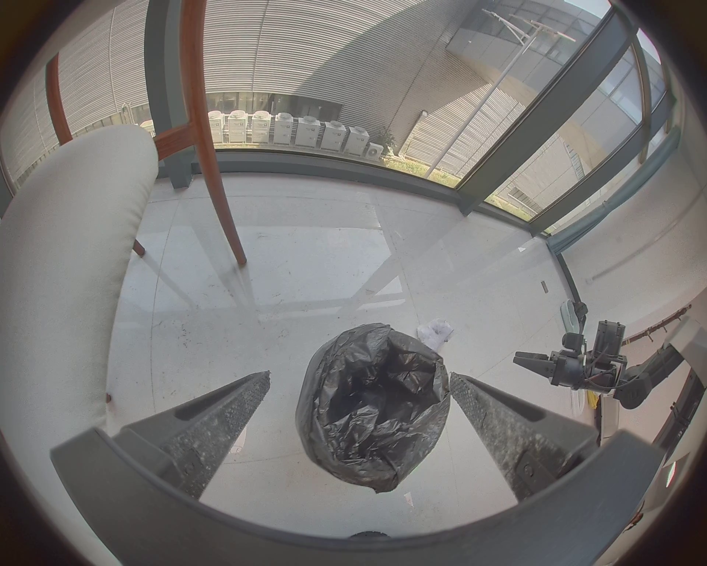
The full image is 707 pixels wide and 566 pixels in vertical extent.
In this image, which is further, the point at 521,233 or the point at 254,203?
the point at 521,233

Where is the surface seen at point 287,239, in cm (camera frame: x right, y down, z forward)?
(-21.9, -14.5, 59.9)

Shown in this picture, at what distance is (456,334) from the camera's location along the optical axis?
670mm

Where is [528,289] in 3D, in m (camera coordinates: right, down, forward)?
(1.171, 0.039, 1.001)

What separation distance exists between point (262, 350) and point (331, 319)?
0.20 meters

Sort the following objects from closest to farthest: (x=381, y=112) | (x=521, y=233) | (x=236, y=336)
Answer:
(x=236, y=336) → (x=381, y=112) → (x=521, y=233)

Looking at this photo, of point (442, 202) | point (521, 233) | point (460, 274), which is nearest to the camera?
point (460, 274)

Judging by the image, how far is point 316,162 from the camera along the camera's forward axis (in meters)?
0.70

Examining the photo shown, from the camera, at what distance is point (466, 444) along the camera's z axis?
1.577 ft

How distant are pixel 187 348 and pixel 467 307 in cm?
98.3

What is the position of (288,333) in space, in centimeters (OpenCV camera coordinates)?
(-17.3, 13.1, 48.0)

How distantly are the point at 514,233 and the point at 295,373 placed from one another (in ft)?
5.99

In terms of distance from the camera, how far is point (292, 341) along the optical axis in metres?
0.48

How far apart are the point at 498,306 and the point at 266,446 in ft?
3.57

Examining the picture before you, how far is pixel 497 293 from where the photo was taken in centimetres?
85.6

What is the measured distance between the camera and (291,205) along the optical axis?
65.2 centimetres

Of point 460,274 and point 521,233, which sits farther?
point 521,233

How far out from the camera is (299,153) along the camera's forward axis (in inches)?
26.76

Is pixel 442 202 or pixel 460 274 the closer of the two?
pixel 460 274

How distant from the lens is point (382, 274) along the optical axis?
2.179 feet

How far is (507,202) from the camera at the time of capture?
1130mm

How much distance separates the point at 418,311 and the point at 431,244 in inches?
13.69

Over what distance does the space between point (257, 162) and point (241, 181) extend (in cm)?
9.3
